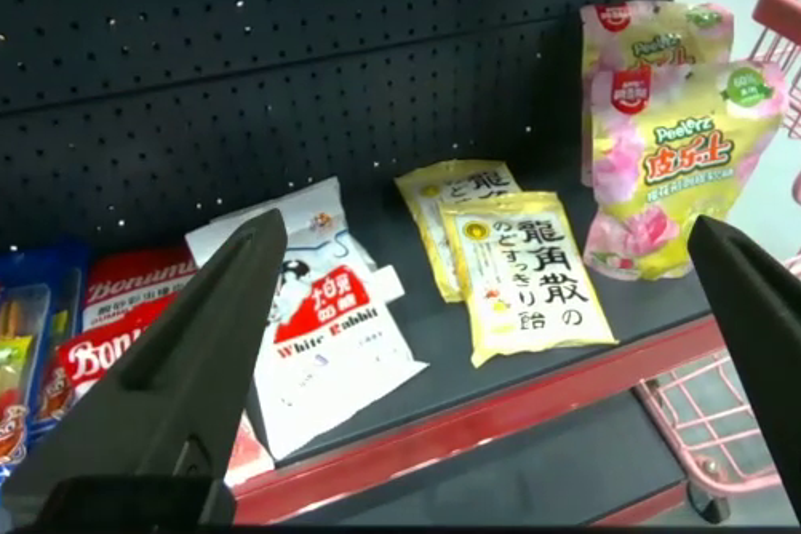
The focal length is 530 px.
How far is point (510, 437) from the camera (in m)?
0.81
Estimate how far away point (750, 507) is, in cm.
87.3
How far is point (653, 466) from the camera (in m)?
0.79
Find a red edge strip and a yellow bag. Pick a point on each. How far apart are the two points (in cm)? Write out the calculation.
Red edge strip: pixel (358, 467), depth: about 41.7 cm
Yellow bag: pixel (525, 283), depth: about 48.4 cm
Difference across the image: about 20.1 cm
Depth difference = 48.4 - 41.7 = 6.7 cm
Distance = sqrt(difference across the image^2 + depth difference^2) = sqrt(20.1^2 + 6.7^2) = 21.2 cm
